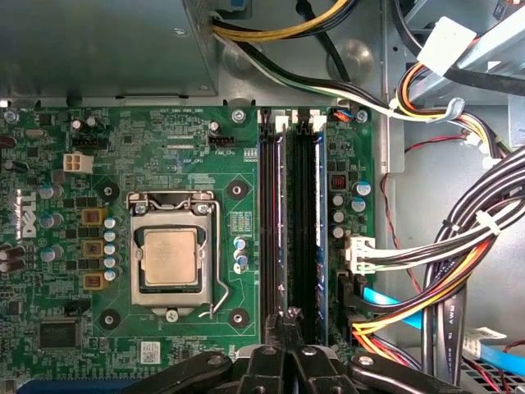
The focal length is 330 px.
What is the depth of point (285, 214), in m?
0.180
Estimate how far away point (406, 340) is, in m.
0.210
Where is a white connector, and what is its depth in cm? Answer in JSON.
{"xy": [75, 162], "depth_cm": 17.8}
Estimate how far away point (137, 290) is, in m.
0.184
